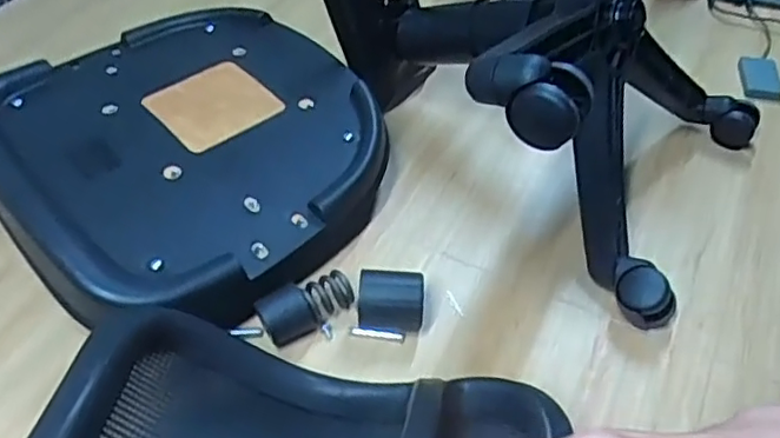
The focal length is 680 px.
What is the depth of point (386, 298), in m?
0.654
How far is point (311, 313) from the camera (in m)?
0.649
